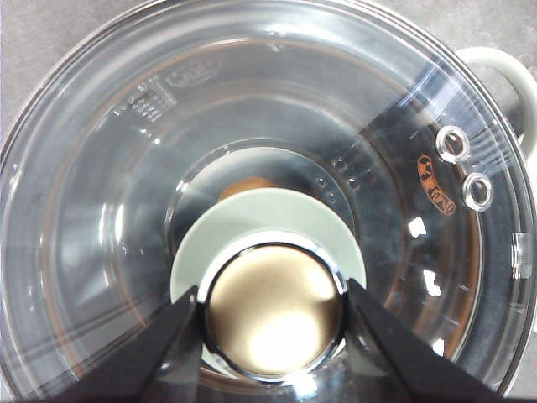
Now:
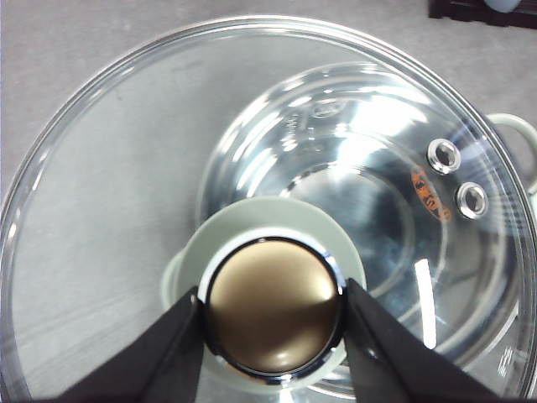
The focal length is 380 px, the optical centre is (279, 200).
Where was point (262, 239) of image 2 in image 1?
moved
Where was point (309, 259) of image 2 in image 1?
moved
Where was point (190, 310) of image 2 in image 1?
on the gripper
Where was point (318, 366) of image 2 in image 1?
moved
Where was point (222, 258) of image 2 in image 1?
moved
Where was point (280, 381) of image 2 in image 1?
moved
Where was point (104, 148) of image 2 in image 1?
out of view
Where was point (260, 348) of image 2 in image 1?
moved
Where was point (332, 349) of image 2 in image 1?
moved
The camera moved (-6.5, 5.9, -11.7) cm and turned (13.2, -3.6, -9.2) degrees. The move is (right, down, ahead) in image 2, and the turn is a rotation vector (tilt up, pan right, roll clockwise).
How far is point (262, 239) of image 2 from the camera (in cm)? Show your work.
In image 1: it moved, so can't triangulate
Estimated depth ~ 11.3 cm
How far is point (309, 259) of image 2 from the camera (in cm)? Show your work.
In image 1: it moved, so can't triangulate
Estimated depth ~ 11.2 cm
